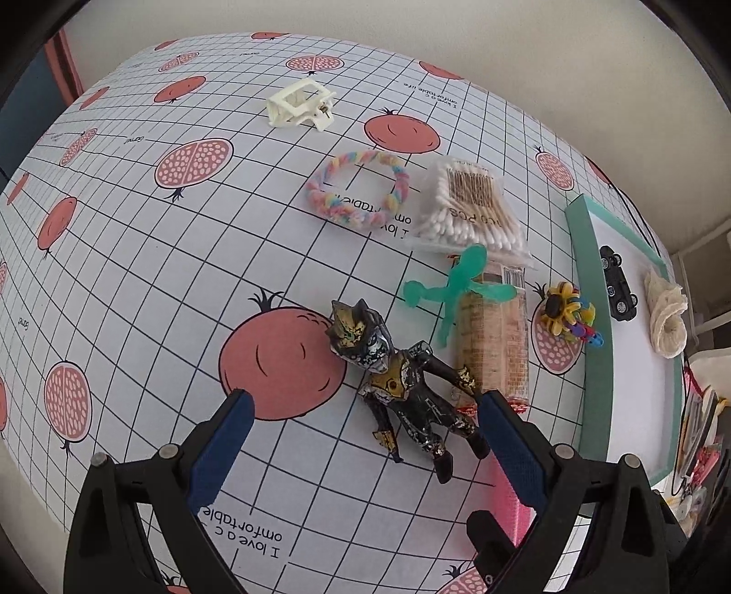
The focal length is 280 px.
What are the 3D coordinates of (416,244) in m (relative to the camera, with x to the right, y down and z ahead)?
(0.032, -0.042, 0.163)

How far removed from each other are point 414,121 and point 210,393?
0.914ft

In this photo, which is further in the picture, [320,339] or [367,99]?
[367,99]

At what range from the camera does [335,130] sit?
201 mm

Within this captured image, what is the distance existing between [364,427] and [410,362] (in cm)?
4.6

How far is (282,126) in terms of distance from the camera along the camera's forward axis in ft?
0.64

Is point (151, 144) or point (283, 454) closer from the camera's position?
point (283, 454)

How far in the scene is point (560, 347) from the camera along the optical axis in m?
0.18

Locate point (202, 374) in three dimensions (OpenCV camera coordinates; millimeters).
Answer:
(-90, 33, 135)

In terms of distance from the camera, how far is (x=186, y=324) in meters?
0.14

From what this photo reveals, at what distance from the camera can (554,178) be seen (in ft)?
0.79

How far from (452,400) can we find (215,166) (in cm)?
23.6

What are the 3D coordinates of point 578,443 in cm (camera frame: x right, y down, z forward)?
(17.1, 10.3, 15.7)

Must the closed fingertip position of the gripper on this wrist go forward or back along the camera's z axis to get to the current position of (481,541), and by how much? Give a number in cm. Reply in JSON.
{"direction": "back", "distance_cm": 4.3}

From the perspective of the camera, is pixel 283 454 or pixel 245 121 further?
pixel 245 121

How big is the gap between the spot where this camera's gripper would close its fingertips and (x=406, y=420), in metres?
0.03

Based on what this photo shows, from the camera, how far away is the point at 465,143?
0.736 ft

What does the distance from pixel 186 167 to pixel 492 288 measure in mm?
239

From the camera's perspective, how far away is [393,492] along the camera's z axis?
134 millimetres

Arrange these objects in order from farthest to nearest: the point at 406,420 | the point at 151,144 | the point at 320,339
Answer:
the point at 151,144 → the point at 320,339 → the point at 406,420

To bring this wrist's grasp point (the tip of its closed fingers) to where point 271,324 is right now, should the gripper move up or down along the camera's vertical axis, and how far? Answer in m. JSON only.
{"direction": "up", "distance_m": 0.029}

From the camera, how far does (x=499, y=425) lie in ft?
0.29

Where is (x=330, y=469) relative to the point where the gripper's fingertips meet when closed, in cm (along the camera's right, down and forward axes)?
(-1.8, 4.7, 0.2)

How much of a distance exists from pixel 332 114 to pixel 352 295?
179 millimetres

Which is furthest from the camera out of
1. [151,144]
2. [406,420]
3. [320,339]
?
[151,144]

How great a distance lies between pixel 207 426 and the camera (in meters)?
0.08

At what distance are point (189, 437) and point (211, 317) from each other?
3.52 inches
